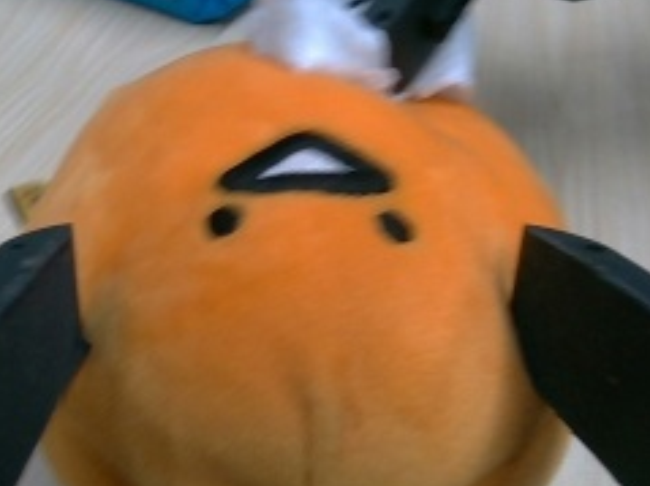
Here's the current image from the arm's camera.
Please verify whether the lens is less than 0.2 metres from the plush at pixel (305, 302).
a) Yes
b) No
a)
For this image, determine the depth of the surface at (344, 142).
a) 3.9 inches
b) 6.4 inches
a)
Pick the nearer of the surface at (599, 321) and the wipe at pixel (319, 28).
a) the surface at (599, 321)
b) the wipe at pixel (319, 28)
a)
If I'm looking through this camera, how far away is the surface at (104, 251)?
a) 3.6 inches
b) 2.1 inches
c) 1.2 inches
a)
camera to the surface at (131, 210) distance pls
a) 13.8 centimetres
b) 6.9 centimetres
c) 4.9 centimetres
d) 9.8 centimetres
d)
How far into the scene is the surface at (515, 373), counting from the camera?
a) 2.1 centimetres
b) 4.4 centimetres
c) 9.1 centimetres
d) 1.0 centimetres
c)
